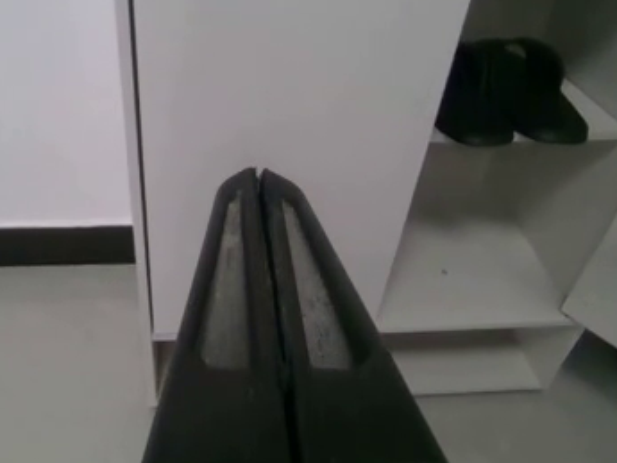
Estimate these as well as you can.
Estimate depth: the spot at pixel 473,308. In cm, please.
Around 59.1cm.
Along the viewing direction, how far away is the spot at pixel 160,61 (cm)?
Looks like 33.0cm.
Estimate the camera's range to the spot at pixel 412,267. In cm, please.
I'd say 61.3cm.
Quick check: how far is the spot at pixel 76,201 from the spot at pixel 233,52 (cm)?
It comes to 37.1cm.
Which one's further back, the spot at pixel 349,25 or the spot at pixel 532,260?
That's the spot at pixel 532,260.
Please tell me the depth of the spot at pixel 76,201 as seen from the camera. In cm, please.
About 62.8cm from the camera.
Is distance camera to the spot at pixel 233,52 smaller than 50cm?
yes
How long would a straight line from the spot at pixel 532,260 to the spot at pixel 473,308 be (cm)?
Straight line: 9.7cm.
